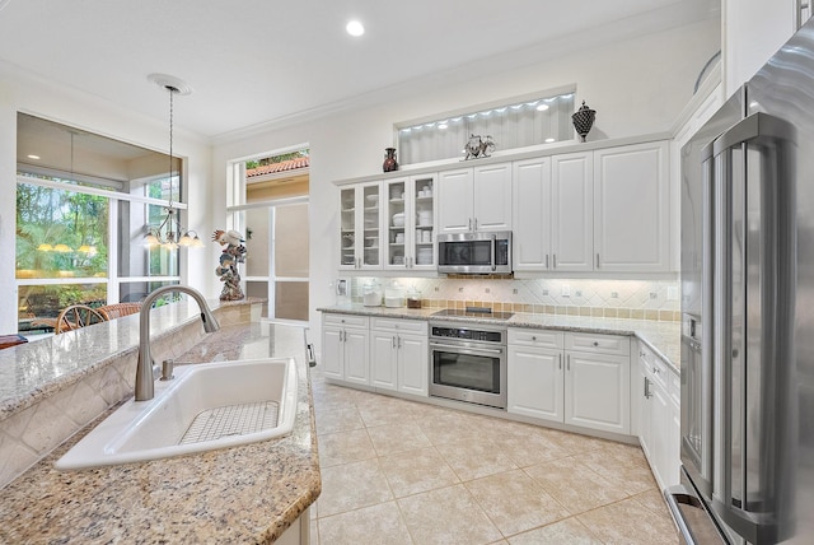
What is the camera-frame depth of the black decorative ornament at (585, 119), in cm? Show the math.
Opposite edges: (593, 109), (580, 141)
Physical size parallel to the image plane ≈ 30.6 cm
Apparent size = √((593 − 580)² + (141 − 109)²) = 35 px
Focal length ≈ 350 px
Depth = focal length × physical size / apparent size = 350 × 30.6 / 35 = 306.0 cm
